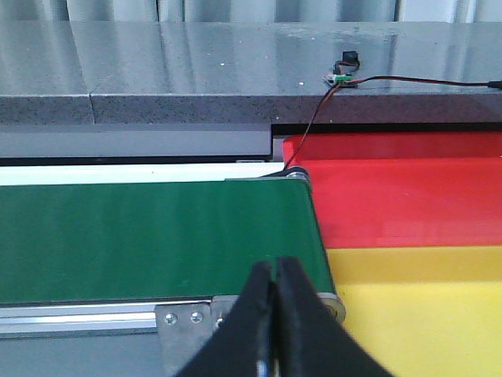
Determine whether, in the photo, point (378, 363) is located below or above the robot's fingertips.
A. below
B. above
A
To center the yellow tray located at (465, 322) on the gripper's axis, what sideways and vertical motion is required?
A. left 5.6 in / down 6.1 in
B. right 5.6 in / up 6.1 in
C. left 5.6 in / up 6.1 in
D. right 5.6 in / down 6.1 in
D
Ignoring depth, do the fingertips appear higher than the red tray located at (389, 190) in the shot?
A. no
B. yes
A
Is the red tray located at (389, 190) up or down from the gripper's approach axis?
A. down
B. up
A
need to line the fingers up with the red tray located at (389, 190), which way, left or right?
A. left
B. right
B
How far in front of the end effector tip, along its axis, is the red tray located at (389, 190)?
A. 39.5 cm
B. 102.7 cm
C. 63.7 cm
A
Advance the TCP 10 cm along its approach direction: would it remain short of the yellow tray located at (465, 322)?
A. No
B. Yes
B
